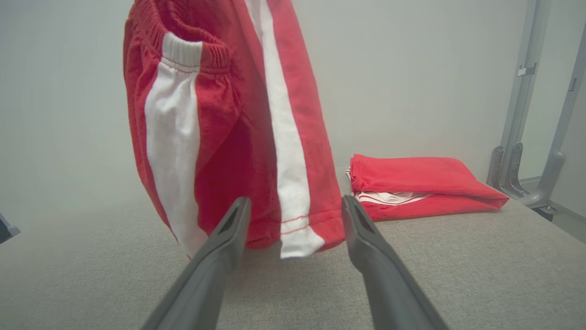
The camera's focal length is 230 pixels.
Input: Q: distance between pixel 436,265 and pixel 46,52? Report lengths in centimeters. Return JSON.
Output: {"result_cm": 109.4}
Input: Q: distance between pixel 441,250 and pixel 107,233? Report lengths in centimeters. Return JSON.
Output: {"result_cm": 52.3}
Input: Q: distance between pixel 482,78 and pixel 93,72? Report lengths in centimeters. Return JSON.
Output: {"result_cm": 120.5}
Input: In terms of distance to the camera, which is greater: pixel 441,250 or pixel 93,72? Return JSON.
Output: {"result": "pixel 93,72"}
